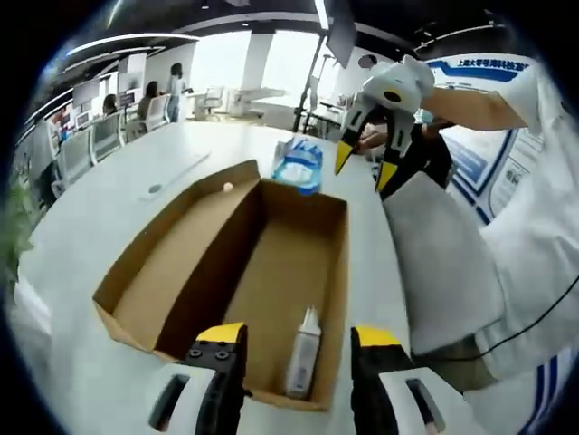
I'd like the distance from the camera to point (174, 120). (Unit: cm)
235.3 cm.

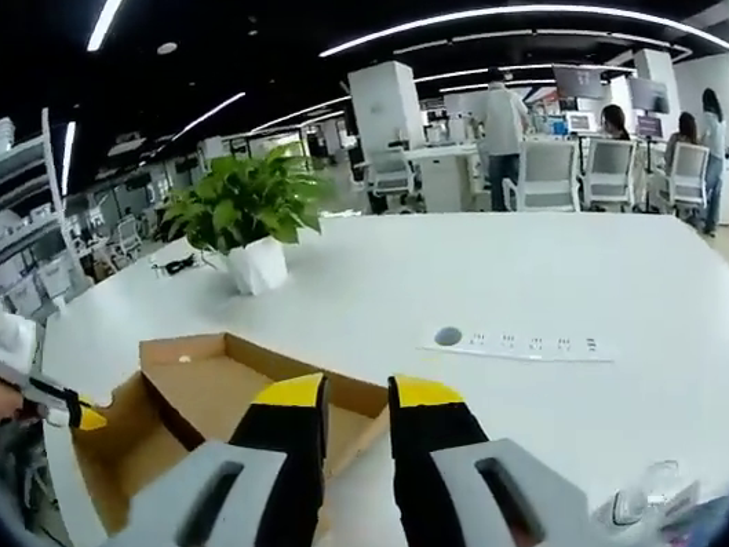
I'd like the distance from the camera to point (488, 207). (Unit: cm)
309.2 cm.

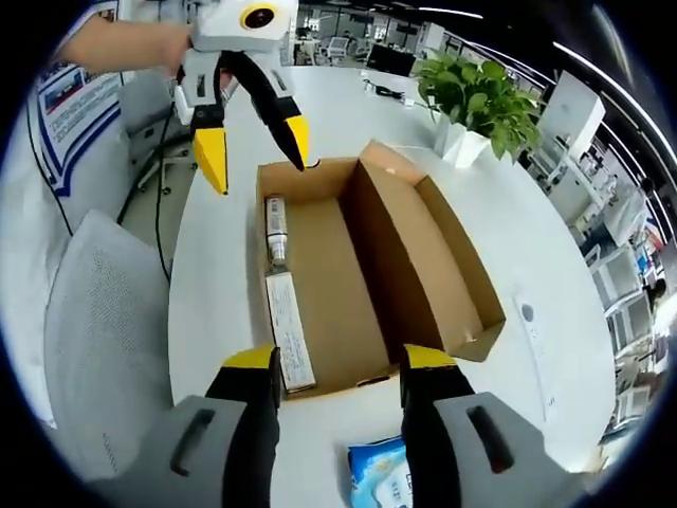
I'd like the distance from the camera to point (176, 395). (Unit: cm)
18.1 cm.

